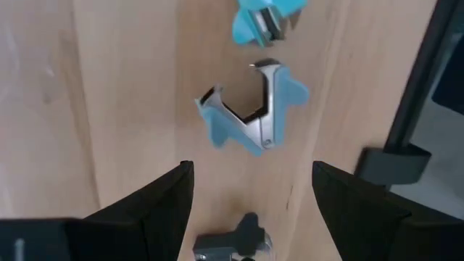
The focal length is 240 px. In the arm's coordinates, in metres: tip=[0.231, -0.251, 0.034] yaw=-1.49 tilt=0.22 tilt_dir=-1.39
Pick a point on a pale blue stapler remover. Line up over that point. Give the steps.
Pale blue stapler remover: at (257, 130)
Going straight down, the gripper lands at: (236, 142)
Gap right in the picture ≈ 0.009 m
Gap up in the picture ≈ 0.012 m
Picture right, in the arm's axes = (cos(yaw), sin(yaw)) = (cos(-1.49), sin(-1.49)) = (0.081, -0.997)
Picture up, in the arm's axes = (-sin(yaw), cos(yaw)) = (0.997, 0.081)
Move = gap right · picture right + gap up · picture up = 0.009 · (0.081, -0.997) + 0.012 · (0.997, 0.081) = (0.013, -0.008) m
Goal = tip + move = (0.231, -0.251) + (0.013, -0.008) = (0.244, -0.259) m
Length of the move = √(0.013² + (-0.008)²) = 0.015 m
Lined up before the move (within 0.02 m)? 0.015 < 0.02, so yes
